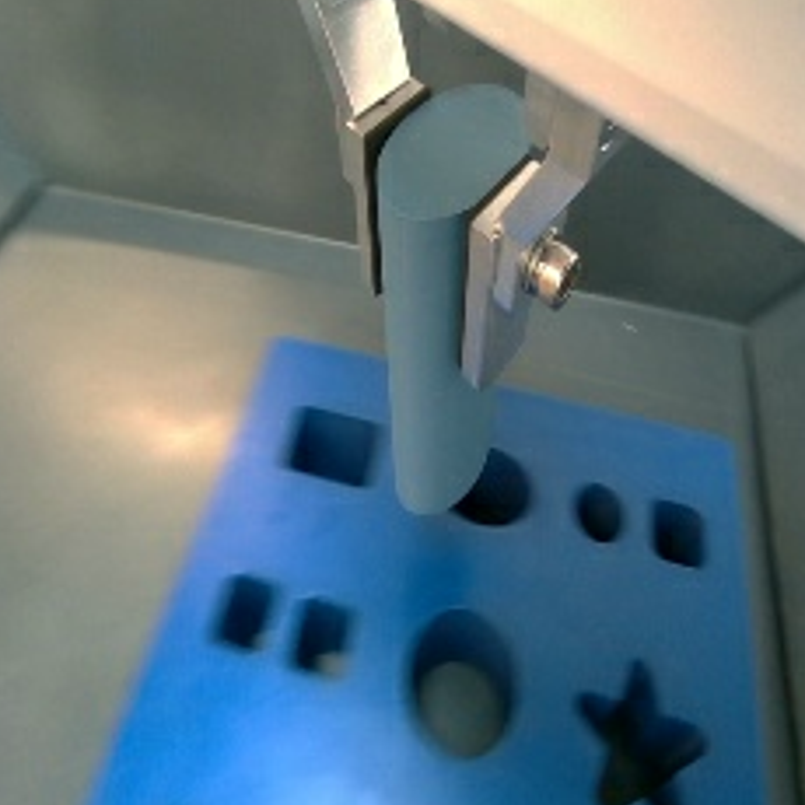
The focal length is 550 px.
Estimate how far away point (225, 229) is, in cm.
41.4
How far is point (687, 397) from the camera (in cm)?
33.1
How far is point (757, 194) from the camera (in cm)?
6.3
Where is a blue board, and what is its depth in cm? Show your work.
Location: (593, 575)
Endpoints: (169, 603), (747, 603)
Size in the image = 747 - 169 = 578 px
Actual size ≈ 23.6 cm
Distance from the camera = focal length × actual size / size in the image = 550 × 23.6 / 578 = 22.5 cm
